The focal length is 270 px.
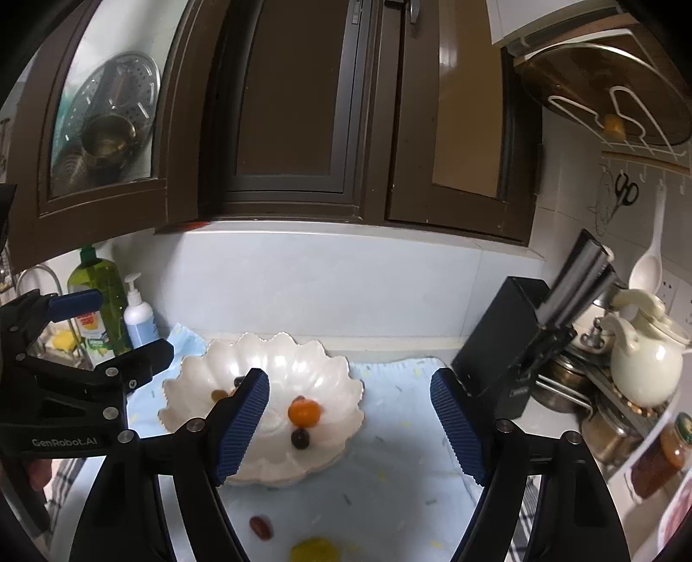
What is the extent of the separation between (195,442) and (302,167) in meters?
0.54

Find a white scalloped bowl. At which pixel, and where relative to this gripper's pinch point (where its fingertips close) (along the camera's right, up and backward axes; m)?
(281, 359), offset (-0.118, -0.070, -0.311)

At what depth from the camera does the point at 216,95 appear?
1.274 feet

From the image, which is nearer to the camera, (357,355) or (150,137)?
(150,137)

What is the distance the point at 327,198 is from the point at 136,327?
446 mm

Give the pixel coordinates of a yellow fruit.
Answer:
(314, 551)

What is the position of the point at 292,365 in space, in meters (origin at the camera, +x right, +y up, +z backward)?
(-0.098, -0.115, -0.436)

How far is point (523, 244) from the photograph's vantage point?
520 mm

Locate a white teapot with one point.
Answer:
(645, 363)

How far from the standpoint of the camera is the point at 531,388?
353 mm

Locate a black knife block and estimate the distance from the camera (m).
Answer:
(506,350), 0.340 m

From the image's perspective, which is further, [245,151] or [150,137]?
[245,151]

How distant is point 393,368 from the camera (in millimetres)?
482

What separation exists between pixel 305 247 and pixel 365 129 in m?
0.27

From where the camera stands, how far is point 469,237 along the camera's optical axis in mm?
493

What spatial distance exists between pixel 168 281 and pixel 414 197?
47.6cm

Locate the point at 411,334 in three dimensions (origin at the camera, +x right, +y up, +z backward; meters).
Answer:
(0.120, -0.072, -0.504)

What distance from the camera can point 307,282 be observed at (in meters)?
0.44

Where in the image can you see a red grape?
[261,526]

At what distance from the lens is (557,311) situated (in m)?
0.26

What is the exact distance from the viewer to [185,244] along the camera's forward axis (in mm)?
381
